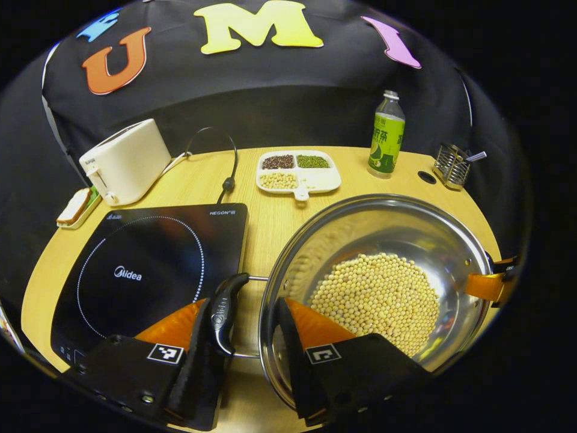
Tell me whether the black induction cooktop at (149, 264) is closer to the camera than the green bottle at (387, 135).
yes

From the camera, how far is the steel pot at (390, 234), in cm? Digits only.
21.6

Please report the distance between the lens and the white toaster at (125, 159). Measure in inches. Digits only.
10.8

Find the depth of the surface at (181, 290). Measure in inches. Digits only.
6.3

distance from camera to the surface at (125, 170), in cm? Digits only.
27.8

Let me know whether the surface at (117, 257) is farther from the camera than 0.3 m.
no

